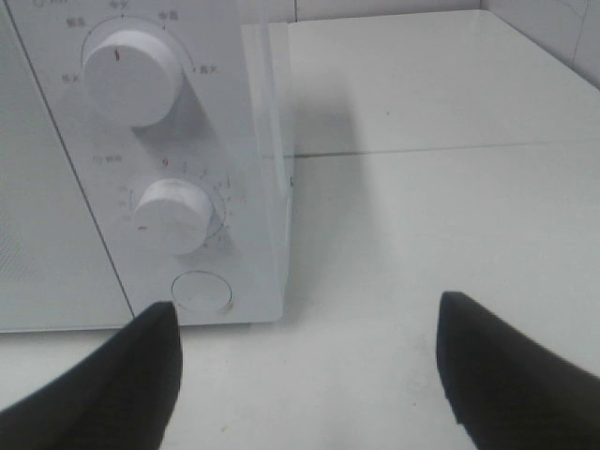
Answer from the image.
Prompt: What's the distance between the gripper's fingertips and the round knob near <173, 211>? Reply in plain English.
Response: Something like 0.126 m.

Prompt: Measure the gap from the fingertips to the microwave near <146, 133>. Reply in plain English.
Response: 0.140 m from the fingertips.

